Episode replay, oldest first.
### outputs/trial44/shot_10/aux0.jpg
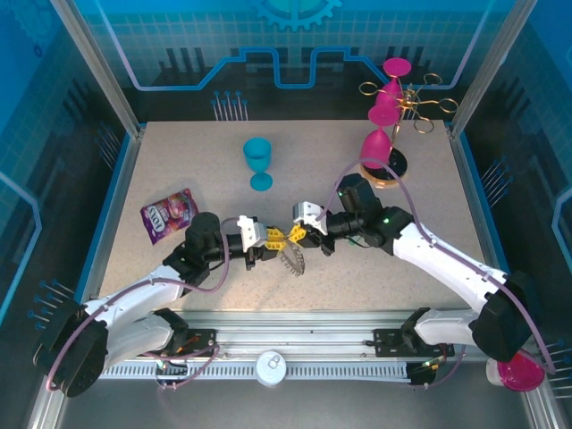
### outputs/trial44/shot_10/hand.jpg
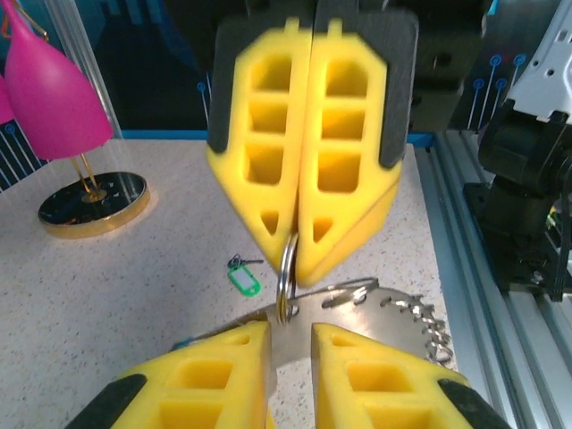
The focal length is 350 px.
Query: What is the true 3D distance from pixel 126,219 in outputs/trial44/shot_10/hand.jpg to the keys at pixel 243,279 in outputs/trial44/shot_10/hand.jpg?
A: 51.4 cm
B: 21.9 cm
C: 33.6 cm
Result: B
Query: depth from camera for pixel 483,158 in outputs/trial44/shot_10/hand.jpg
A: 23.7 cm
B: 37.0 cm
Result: B
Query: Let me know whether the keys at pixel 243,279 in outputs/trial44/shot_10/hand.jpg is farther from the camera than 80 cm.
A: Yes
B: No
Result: B
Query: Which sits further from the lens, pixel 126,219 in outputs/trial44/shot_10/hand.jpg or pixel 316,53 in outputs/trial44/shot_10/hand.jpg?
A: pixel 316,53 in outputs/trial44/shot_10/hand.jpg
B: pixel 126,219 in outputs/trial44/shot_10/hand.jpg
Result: B
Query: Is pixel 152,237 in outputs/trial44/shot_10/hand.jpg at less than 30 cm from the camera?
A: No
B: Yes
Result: A
